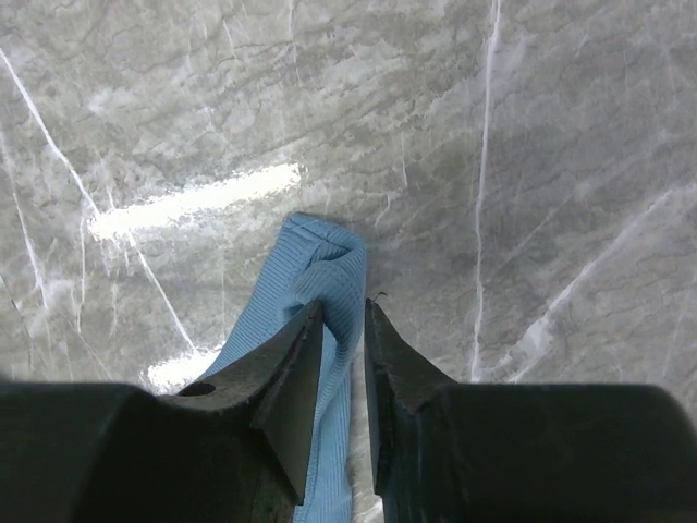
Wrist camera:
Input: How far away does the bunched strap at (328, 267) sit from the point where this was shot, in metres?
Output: 0.165
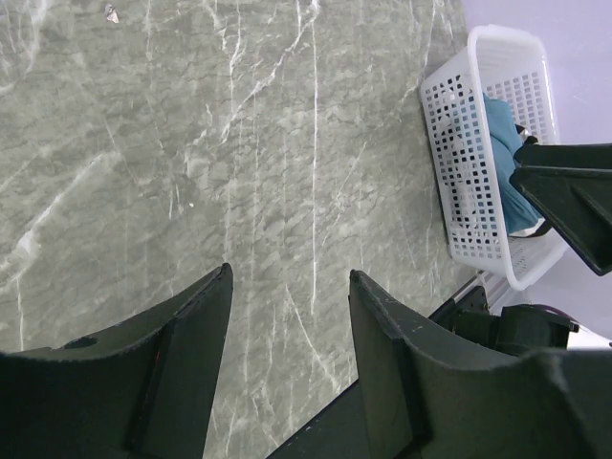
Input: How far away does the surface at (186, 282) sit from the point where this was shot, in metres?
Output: 0.321
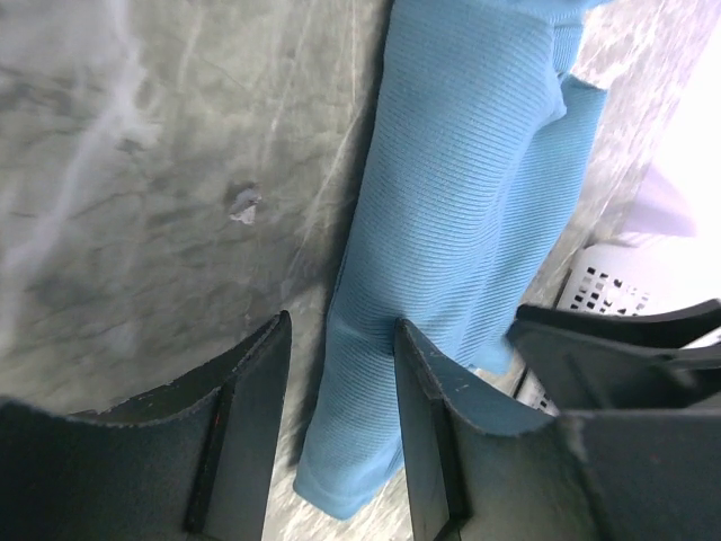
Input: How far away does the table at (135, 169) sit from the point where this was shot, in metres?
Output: 0.099
